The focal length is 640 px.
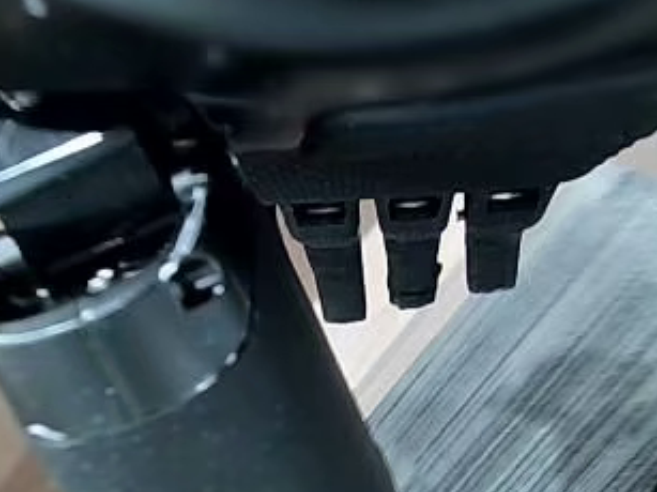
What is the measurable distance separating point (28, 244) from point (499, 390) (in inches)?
24.49

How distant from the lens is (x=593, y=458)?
564 mm

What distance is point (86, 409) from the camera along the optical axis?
0.060m

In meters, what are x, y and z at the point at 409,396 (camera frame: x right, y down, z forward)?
(0.088, 0.164, 0.682)

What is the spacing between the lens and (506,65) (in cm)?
5.4

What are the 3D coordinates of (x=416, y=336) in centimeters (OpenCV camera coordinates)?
(8.7, 9.0, 63.3)

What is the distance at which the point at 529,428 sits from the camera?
60.2 centimetres

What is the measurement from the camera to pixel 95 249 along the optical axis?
0.210 feet

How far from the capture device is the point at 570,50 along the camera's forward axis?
5.3cm

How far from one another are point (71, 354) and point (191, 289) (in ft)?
0.040

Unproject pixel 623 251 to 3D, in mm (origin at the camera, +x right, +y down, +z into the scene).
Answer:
(285, 6, 625)

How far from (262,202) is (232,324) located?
1.6cm

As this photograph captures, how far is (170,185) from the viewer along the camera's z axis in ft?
0.205

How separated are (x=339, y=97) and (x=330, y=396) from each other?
33 mm

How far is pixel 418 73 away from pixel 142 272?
0.096ft

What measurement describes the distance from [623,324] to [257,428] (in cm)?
60.6

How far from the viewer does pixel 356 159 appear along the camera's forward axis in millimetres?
68

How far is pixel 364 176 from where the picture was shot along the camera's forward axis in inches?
2.80
